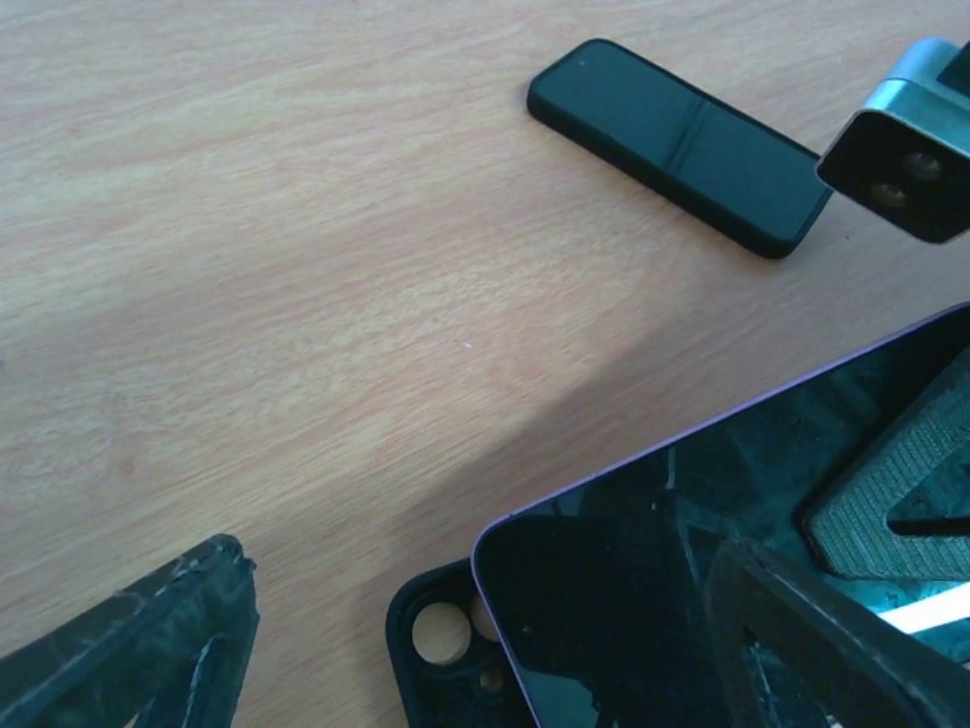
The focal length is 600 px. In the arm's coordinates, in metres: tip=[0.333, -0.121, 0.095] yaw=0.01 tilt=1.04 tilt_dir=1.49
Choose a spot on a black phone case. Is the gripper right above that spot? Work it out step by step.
Black phone case: pixel (567, 122)
Where the gripper would land: (439, 647)
Gap right in the image ≈ 0.050 m
Gap up in the image ≈ 0.237 m
Image right, in the arm's axes = (cos(yaw), sin(yaw)) = (cos(0.01), sin(0.01)) = (1.000, 0.010)
Image up, in the arm's axes = (-sin(yaw), cos(yaw)) = (-0.010, 1.000)
Move = gap right × image right + gap up × image up = 0.050 × (1.000, 0.010) + 0.237 × (-0.010, 1.000) = (0.048, 0.237) m
Target = tip + move = (0.333, -0.121) + (0.048, 0.237) = (0.381, 0.116) m
Distance to move = √(0.048² + 0.237²) = 0.242 m
Lined up (within 0.02 m)? 0.242 ≥ 0.02, so no
